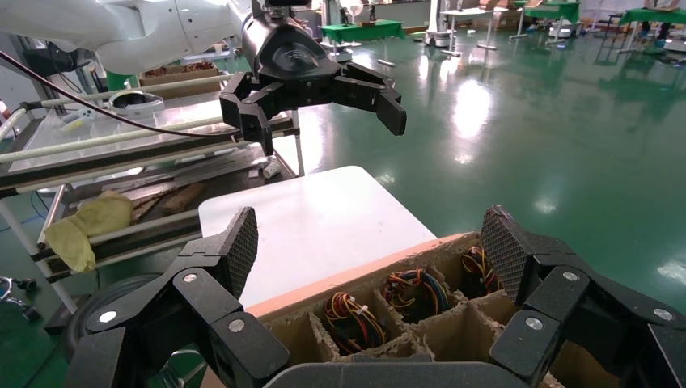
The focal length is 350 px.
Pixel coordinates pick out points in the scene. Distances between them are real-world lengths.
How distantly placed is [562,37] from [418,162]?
5174mm

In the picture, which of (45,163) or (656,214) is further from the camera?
(656,214)

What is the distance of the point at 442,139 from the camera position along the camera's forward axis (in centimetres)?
311.2

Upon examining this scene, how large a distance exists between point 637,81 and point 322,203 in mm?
4920

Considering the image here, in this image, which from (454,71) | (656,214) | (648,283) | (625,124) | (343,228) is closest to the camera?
(343,228)

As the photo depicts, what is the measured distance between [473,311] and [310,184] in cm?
87.4

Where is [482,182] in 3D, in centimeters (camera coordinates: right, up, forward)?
(98.7, 11.1, 253.9)

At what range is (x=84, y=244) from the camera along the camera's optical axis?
137.4cm

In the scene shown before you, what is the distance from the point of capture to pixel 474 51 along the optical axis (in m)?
5.638

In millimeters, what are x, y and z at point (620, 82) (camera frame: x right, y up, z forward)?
(3326, 1399, 4220)

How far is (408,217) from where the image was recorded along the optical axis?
3.533ft

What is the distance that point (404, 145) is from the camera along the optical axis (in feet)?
10.081

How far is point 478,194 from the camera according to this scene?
2.417 metres

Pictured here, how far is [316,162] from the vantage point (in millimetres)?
2886

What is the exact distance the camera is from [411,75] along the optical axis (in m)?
4.670

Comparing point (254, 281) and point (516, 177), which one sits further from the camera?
point (516, 177)

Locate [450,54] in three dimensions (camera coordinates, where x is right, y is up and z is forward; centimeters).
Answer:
(163.5, 223.9, 549.2)

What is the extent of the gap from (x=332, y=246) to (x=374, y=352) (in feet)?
1.894

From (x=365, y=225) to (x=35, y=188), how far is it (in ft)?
3.774

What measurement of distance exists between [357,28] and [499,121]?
2.470m

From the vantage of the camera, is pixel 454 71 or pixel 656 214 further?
pixel 454 71

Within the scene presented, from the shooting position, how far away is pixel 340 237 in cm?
100.8

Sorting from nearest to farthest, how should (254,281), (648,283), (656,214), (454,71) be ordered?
(254,281) < (648,283) < (656,214) < (454,71)
